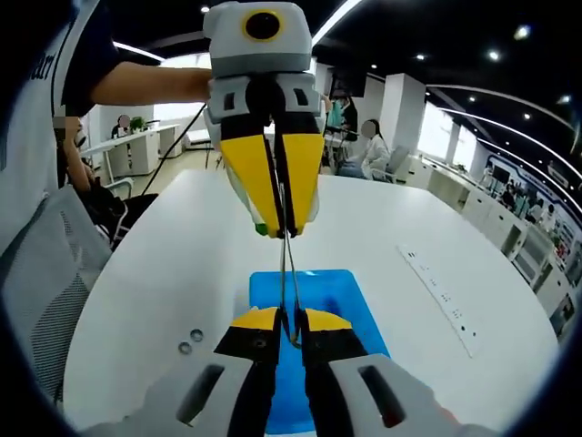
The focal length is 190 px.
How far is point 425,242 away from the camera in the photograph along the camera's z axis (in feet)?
1.321

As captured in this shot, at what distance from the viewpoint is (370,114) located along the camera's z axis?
3708 millimetres

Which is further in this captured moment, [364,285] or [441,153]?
[441,153]

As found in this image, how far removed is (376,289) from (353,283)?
0.092 meters

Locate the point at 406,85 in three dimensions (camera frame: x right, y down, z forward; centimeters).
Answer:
(233.9, -281.5, 265.8)

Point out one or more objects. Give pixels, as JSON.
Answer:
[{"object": "tweezers", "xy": [288, 272]}]

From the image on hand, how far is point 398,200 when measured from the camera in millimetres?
631

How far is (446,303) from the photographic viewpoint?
23.6 cm

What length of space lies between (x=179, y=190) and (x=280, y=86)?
473 millimetres

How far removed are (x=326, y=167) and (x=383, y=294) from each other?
2.134m

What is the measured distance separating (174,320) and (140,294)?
7.2 centimetres

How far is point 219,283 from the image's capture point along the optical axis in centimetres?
24.3

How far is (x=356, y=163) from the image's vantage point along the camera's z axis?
6.928 ft

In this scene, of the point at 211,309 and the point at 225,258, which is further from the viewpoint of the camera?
the point at 225,258

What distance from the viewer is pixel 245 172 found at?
0.266 ft

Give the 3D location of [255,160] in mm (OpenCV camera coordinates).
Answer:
(-17, -28, 83)

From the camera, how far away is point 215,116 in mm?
92
